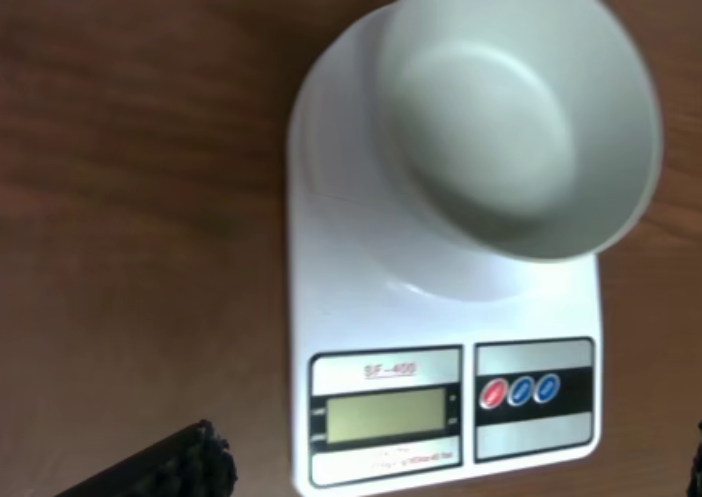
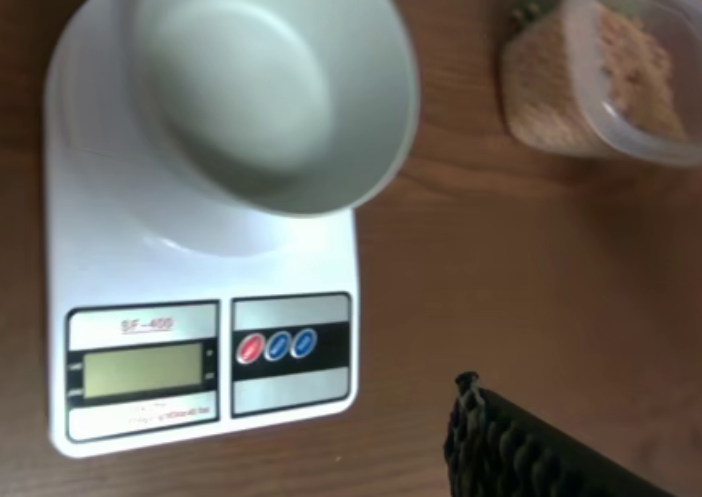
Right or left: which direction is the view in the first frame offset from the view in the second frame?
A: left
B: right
A: left
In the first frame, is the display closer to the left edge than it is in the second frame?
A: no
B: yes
A: no
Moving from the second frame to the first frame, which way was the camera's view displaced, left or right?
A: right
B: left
B: left
